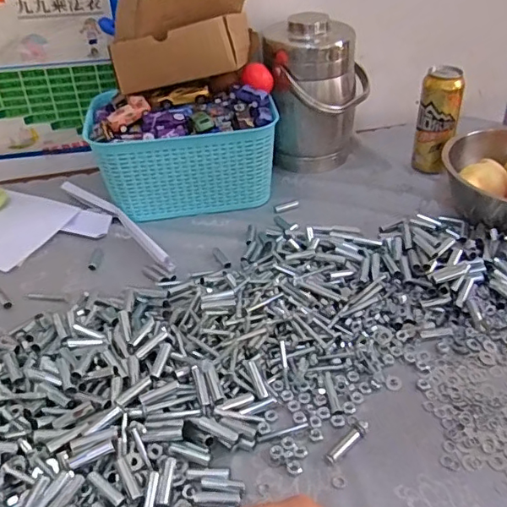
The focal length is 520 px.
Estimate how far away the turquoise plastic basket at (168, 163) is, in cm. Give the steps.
Edges: (82, 136), (275, 136)
Real size ≈ 30.4 cm
Apparent size = 275 - 82 = 193 px
Depth = focal length * real size / apparent size = 520 * 30.4 / 193 = 81.9 cm
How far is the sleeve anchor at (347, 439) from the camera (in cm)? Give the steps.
Edges: (366, 421), (329, 463)
Real size ≈ 5.3 cm
Apparent size = sqrt((366 - 329)^2 + (463 - 421)^2) = 56 px
Depth = focal length * real size / apparent size = 520 * 5.3 / 56 = 49.2 cm
